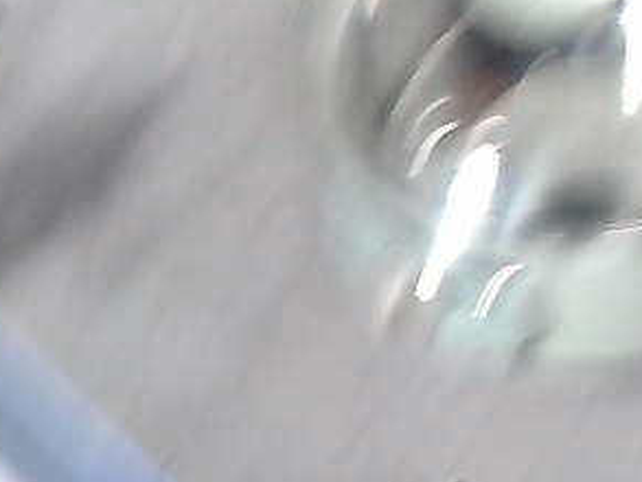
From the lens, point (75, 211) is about 63.0 cm away.
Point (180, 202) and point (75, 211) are 6.7 cm apart.
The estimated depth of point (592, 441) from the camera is 47.1 cm.
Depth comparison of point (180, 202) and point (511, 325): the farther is point (180, 202).
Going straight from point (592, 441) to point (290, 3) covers 35.6 cm.
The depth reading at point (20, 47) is 71.0 cm.
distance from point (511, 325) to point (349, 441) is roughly 12.9 cm
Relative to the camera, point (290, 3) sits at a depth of 66.9 cm.
